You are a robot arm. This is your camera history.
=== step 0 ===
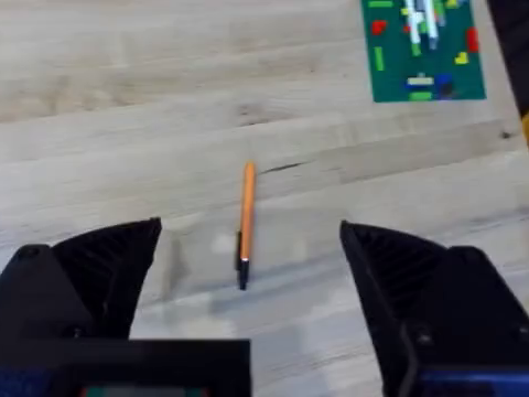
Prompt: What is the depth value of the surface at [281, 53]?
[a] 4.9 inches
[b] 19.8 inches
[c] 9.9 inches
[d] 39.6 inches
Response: [b]

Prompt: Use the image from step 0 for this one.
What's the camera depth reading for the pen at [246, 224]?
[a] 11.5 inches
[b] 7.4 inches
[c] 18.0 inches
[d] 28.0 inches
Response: [c]

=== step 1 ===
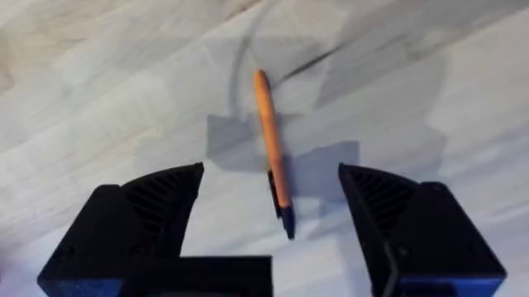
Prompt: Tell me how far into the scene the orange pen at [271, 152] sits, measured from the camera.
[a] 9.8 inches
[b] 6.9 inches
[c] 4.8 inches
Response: [a]

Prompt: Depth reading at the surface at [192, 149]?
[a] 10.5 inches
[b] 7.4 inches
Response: [a]

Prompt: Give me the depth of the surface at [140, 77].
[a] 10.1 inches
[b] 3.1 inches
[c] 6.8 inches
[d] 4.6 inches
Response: [a]

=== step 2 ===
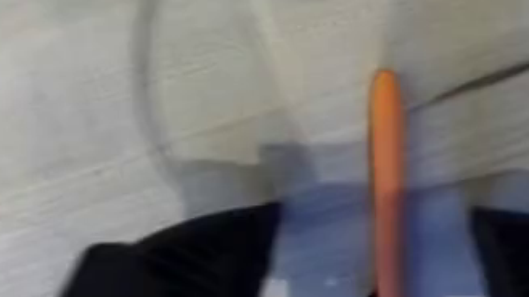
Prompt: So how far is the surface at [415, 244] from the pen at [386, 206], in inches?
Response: 0.9 inches

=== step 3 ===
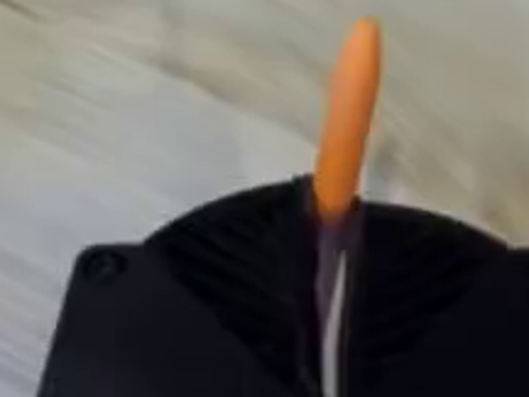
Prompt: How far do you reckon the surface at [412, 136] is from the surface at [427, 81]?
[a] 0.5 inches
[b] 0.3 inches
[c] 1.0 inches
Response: [c]

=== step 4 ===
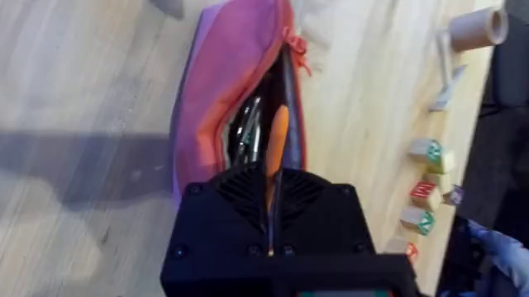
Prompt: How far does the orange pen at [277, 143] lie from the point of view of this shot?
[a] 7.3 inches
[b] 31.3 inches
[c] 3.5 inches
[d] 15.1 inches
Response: [a]

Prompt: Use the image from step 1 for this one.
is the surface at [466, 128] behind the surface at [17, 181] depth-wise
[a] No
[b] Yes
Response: [a]

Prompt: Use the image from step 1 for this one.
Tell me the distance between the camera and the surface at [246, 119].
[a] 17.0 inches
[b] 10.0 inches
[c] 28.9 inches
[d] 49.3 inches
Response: [b]

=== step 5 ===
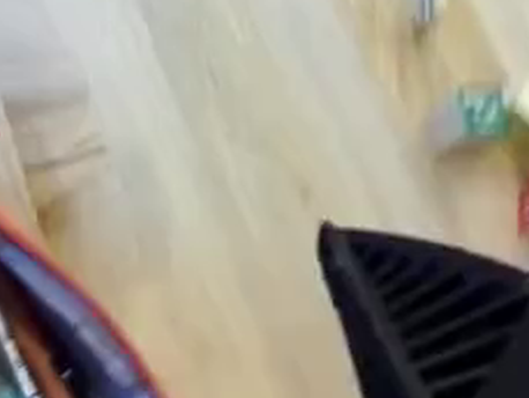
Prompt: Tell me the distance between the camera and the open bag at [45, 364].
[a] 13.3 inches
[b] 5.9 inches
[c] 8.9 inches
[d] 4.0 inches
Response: [a]

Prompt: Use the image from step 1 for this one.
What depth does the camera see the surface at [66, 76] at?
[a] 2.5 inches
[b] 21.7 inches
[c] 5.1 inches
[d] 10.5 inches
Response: [d]

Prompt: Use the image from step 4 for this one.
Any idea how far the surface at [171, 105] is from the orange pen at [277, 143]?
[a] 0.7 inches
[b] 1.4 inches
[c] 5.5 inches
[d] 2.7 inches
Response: [c]

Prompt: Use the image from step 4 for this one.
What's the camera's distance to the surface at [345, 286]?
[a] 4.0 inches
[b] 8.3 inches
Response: [a]

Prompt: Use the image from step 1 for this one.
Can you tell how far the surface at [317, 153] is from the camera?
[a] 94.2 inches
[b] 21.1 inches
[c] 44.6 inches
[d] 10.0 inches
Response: [d]

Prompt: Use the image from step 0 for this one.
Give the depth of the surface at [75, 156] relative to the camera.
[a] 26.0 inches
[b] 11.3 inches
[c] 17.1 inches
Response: [c]

